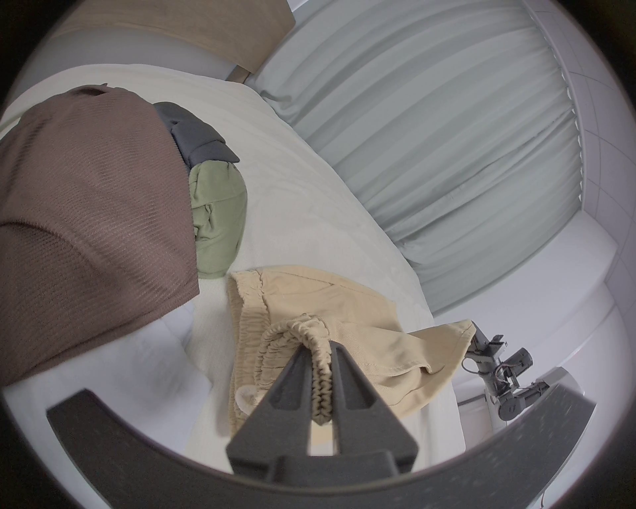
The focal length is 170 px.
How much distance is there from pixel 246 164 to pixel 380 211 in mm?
1111

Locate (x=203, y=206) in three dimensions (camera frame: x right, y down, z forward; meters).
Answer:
(-0.107, -0.046, 0.139)

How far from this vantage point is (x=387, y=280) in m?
0.577

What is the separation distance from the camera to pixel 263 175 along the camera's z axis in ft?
1.014

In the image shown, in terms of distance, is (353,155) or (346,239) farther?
(353,155)

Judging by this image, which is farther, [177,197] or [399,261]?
[399,261]

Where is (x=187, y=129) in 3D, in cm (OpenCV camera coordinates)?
(-14.8, -14.3, 13.7)

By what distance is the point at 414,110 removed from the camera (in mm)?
726

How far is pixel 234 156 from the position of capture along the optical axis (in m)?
0.215

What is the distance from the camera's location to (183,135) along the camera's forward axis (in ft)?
0.426

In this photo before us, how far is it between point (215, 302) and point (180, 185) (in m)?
0.109

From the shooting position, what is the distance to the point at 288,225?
28.7cm

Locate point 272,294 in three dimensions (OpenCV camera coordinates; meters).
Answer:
(-0.047, 0.041, 0.174)

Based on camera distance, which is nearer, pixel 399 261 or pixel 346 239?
pixel 346 239

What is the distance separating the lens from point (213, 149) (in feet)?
0.540

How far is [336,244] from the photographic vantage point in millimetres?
399

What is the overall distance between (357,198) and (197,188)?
1127 millimetres

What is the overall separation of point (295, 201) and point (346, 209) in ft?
1.208

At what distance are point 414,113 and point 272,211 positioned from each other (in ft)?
3.582

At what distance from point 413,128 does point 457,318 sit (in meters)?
1.990

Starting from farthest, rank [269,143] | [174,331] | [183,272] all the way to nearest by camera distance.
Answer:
[269,143] > [183,272] > [174,331]

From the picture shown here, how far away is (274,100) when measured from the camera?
0.748 m

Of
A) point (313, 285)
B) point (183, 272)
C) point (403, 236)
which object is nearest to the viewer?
point (183, 272)
